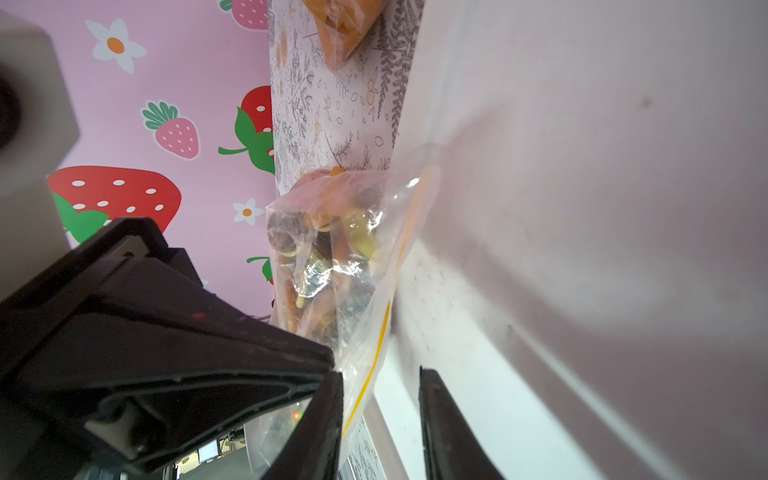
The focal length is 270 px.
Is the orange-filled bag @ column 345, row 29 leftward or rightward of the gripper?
Hmm, left.

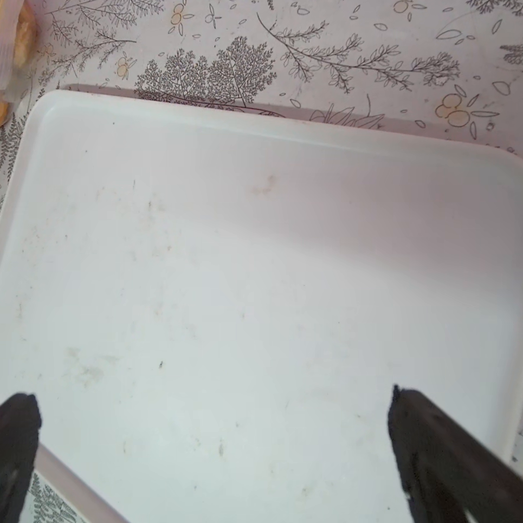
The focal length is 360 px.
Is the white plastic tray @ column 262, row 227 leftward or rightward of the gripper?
Hmm, right.

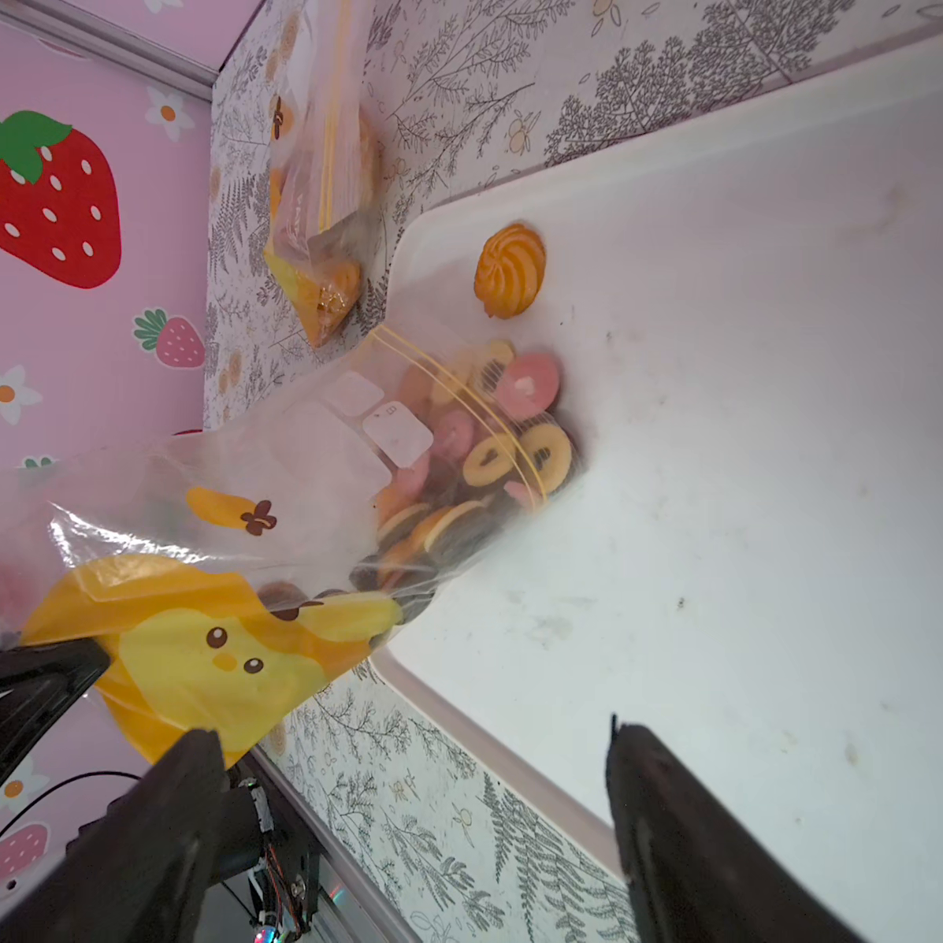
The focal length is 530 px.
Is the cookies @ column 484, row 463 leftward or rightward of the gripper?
Hmm, right.

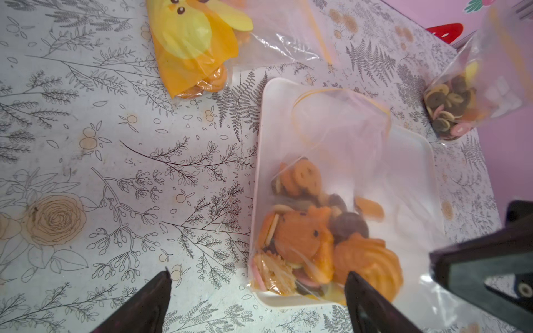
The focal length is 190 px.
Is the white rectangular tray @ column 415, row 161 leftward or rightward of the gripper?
Hmm, right.

